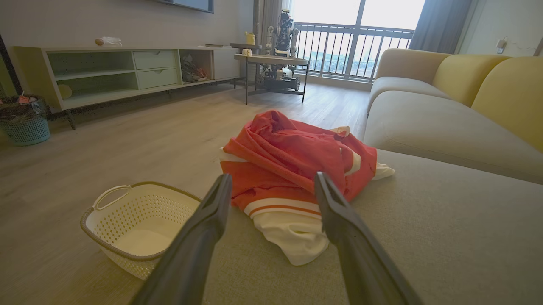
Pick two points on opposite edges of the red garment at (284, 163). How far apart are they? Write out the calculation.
Physical size ≈ 23.7 cm
Edges: (220, 162), (375, 166)
Size in the image = √((375 − 220)² + (166 − 162)²) = 155 px
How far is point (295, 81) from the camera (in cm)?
292.7
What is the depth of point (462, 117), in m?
0.910
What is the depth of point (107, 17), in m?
1.644
